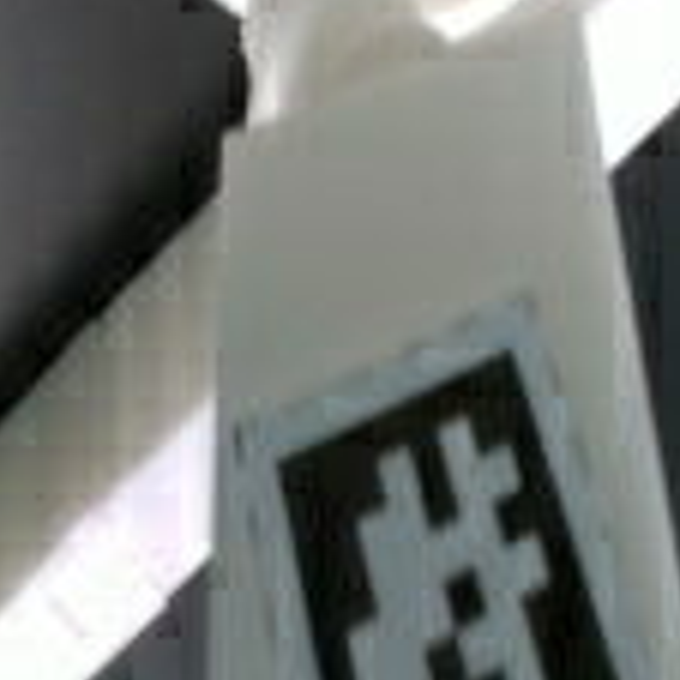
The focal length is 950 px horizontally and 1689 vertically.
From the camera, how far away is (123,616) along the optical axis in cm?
18.2

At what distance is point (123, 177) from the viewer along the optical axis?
7.19 inches

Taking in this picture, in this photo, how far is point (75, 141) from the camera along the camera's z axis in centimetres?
17.8

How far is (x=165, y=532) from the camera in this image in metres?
0.175

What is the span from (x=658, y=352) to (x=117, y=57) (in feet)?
0.439

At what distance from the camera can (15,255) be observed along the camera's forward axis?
18.5cm

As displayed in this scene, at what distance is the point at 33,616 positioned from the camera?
0.179 metres

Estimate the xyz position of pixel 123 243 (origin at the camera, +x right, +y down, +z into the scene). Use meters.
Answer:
(-0.042, -0.010, 0.188)

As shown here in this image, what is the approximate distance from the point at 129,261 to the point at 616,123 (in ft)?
0.309

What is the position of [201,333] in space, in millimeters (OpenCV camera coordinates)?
(-25, -1, 174)

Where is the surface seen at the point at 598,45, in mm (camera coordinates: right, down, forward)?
(42, -27, 154)

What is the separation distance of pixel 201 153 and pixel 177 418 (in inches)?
1.24

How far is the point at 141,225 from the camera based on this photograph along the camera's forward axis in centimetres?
18.7

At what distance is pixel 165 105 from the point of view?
0.178 meters

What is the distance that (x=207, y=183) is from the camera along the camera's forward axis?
18.7 cm

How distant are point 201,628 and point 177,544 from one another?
6.3cm

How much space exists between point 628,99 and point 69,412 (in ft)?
0.357
